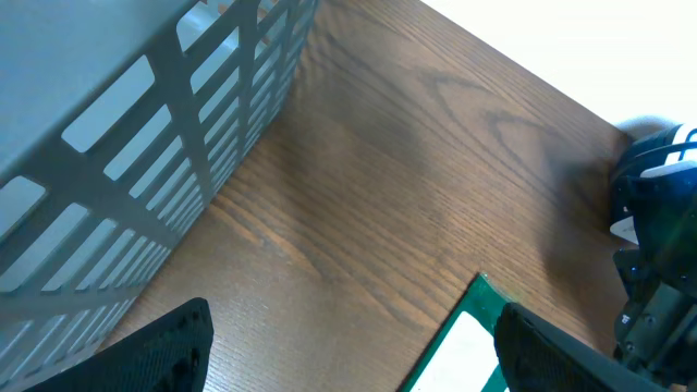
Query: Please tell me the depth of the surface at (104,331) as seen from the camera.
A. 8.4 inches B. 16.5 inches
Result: A
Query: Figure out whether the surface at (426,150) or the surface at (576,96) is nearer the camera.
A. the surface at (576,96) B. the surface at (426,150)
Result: B
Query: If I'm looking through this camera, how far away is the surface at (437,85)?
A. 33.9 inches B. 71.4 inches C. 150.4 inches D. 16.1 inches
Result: D
